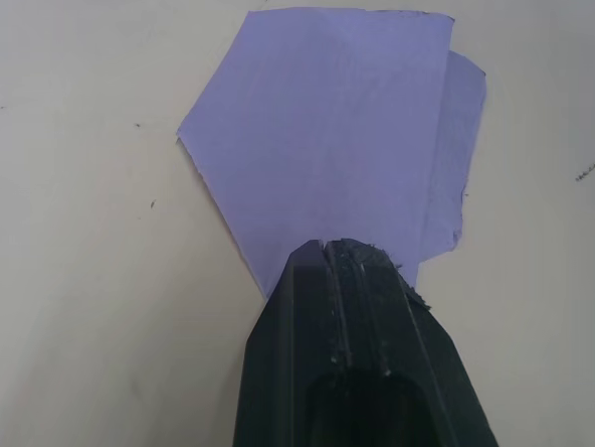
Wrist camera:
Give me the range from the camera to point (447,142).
11.6 centimeters
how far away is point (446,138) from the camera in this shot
11.6 centimeters
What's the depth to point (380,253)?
7.8 centimeters
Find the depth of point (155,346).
9.1 centimeters
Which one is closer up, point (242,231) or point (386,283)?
point (386,283)
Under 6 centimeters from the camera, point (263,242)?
no
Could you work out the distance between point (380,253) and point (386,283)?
1.1 centimeters
